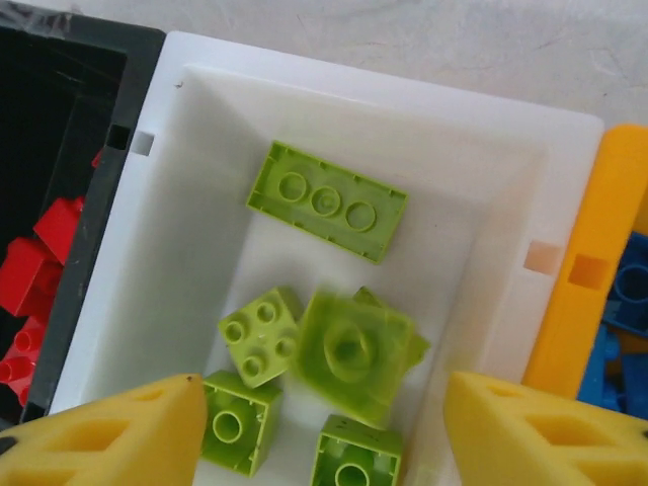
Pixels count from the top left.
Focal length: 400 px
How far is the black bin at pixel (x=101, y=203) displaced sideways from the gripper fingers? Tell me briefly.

Probably 68mm to the left.

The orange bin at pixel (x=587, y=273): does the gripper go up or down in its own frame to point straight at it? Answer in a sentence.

It's up in the gripper's frame.

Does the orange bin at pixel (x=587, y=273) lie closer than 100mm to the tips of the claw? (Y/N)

Y.

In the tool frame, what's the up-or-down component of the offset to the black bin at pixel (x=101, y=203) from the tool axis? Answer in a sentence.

I'd say 30mm up.

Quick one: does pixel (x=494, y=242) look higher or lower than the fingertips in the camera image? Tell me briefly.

Pixel (x=494, y=242) is higher in the camera image.

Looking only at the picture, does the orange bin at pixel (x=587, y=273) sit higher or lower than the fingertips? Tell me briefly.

In the picture, the orange bin at pixel (x=587, y=273) appears higher than the fingertips.

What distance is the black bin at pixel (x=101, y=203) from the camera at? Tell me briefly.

121mm, roughly.

